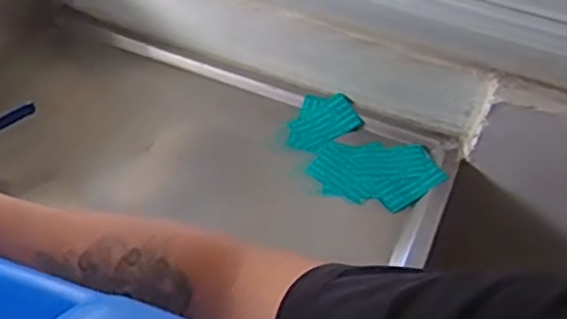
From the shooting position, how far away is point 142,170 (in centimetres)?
83.0

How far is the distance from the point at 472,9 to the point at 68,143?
1.664 feet

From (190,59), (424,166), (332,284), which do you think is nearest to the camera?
(332,284)

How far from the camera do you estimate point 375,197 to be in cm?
78.2

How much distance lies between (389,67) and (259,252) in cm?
43.7

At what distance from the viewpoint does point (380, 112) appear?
0.844 metres

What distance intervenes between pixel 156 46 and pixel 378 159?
327 millimetres

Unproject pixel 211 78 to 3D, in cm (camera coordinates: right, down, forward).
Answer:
(-9.2, -10.3, 86.9)

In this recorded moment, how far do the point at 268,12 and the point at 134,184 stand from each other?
0.266m

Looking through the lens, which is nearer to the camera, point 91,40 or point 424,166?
point 424,166

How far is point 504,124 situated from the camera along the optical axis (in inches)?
29.09

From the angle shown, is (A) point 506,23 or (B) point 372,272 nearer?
(B) point 372,272

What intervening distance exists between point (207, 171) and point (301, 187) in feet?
0.381

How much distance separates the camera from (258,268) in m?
0.399

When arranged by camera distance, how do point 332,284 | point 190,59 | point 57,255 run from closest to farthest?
1. point 332,284
2. point 57,255
3. point 190,59

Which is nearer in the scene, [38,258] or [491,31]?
[38,258]

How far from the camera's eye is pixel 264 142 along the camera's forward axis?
0.837 metres

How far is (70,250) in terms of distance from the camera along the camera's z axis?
1.406ft

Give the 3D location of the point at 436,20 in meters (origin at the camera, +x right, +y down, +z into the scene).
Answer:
(0.163, -0.149, 0.730)

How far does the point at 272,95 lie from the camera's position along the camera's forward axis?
0.869m

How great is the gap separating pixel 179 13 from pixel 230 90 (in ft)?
0.390

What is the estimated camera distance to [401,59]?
77.5cm

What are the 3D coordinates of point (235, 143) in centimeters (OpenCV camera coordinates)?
(-5.9, -2.0, 83.2)
